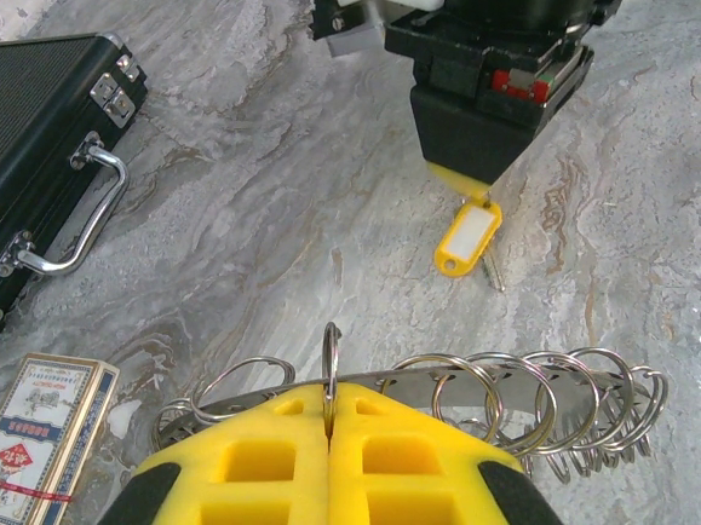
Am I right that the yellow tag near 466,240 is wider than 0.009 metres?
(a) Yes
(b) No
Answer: (a) Yes
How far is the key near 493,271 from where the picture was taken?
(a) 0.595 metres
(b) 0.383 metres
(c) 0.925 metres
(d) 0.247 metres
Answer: (d) 0.247 metres
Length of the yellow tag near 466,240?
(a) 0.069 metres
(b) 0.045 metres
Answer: (b) 0.045 metres
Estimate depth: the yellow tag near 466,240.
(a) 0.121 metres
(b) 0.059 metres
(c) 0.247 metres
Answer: (c) 0.247 metres
